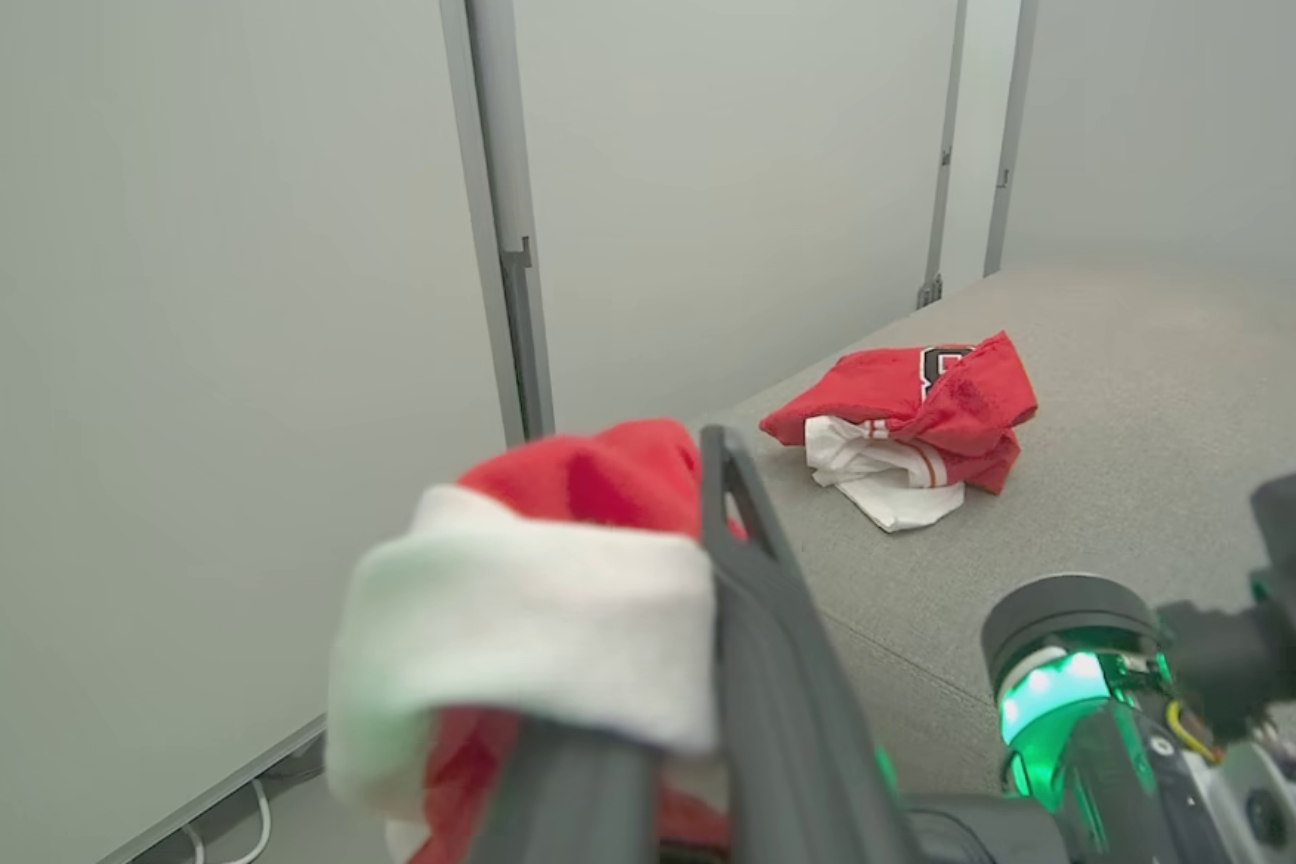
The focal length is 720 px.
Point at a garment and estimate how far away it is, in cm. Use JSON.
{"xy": [907, 419], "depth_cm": 52.1}
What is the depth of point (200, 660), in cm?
62.8
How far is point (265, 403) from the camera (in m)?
0.62
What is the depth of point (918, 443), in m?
0.54
